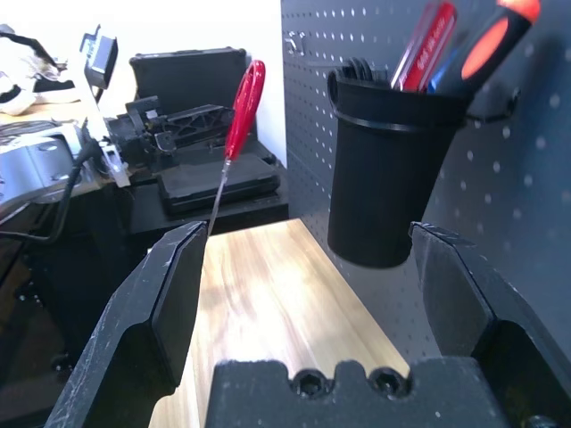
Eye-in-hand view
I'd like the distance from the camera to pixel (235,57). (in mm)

about 1475 mm

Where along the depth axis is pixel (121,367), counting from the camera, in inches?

about 2.8 in

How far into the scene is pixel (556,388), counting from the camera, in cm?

about 6.4 cm

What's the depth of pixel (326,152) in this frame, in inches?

about 20.4 in

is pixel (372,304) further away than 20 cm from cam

yes

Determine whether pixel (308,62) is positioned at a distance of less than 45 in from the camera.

yes

